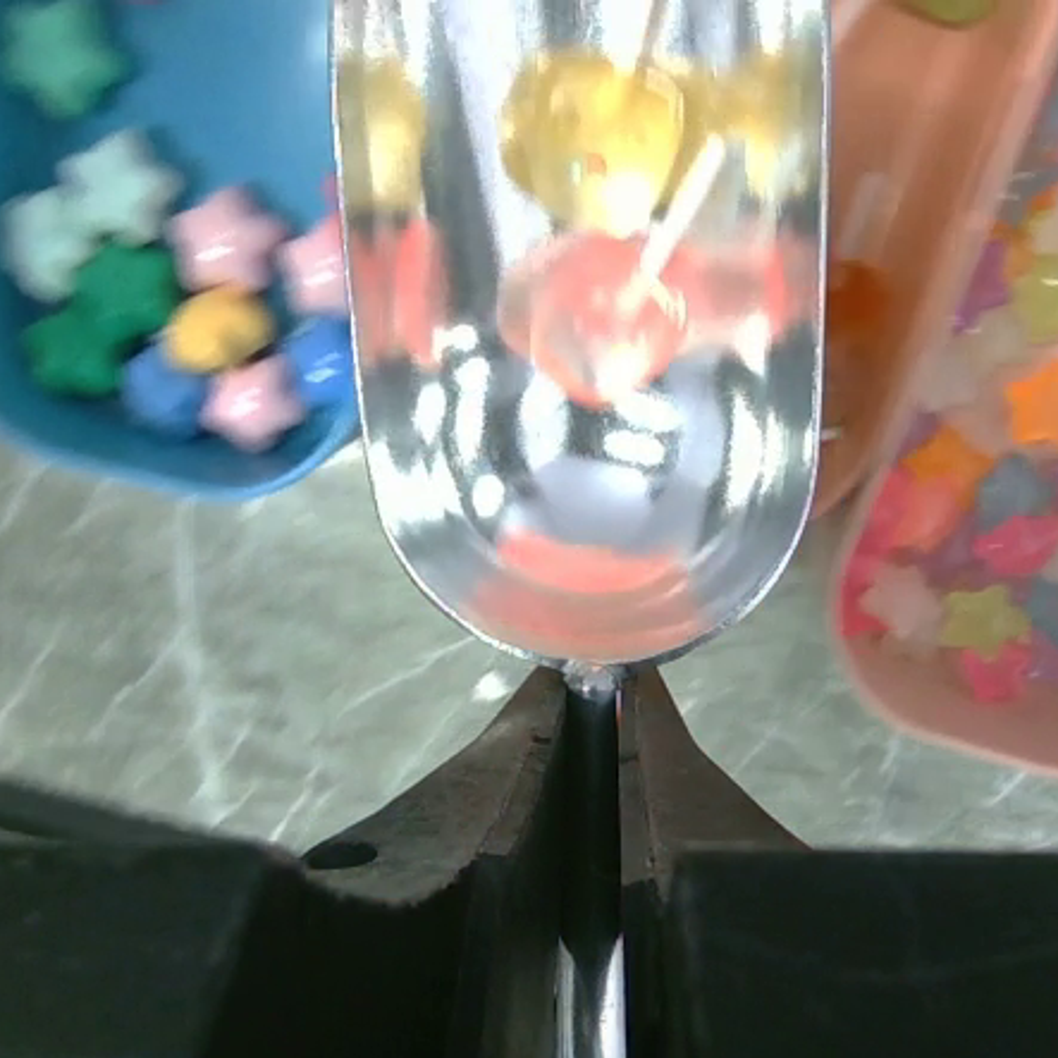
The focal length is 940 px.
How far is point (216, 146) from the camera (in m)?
0.218
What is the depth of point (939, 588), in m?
0.237
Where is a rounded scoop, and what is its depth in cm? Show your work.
Location: (581, 197)
Edges: (357, 333), (817, 333)
Size in the image = 817 - 357 = 460 px
Physical size ≈ 5.7 cm
Distance = focal length * physical size / size in the image = 940 * 5.7 / 460 = 11.6 cm
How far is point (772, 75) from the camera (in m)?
0.108
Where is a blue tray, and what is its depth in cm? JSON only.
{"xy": [225, 89], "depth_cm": 21.4}
